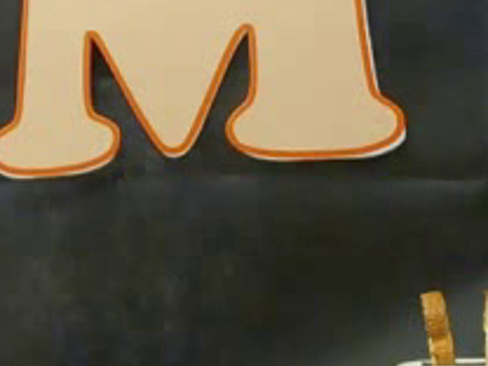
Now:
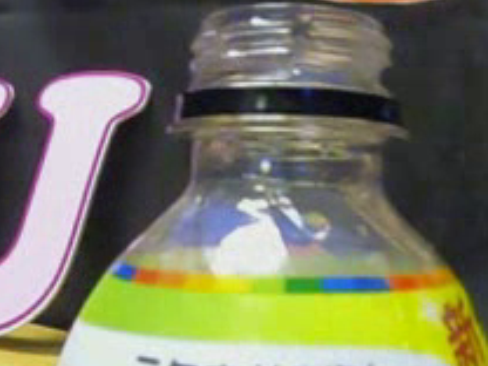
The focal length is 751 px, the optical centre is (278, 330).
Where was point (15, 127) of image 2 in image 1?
out of view
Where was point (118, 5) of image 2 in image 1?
out of view
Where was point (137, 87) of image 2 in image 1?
out of view
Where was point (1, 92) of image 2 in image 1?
out of view
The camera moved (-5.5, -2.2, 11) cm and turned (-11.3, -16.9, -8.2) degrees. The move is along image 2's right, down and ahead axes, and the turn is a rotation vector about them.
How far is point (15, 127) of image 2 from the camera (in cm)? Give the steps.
In image 1: out of view, so can't triangulate
Depth by eye ~ 69.7 cm
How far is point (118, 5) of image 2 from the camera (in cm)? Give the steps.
In image 1: out of view, so can't triangulate
Depth by eye ~ 62.3 cm
